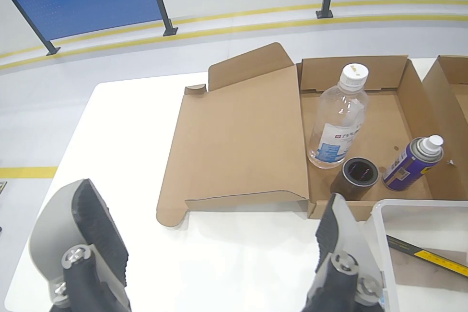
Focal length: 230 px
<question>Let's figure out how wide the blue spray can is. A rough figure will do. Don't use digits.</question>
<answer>four centimetres</answer>
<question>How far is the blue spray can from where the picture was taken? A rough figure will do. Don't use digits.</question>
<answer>thirty-one centimetres</answer>
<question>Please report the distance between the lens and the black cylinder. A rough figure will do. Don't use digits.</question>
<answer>thirty-five centimetres</answer>
